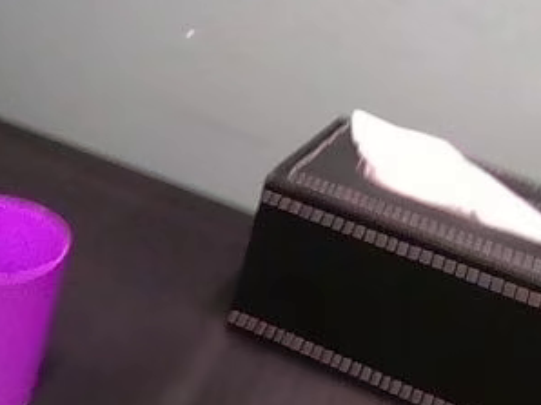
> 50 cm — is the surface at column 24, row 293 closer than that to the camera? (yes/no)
Yes
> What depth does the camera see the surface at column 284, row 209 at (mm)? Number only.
350
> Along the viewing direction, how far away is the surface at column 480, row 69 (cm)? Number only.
69.1
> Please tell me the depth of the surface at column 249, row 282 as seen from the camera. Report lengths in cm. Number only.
37.2
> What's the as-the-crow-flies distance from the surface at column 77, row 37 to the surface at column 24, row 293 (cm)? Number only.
63.1
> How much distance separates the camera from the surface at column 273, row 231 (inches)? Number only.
14.1
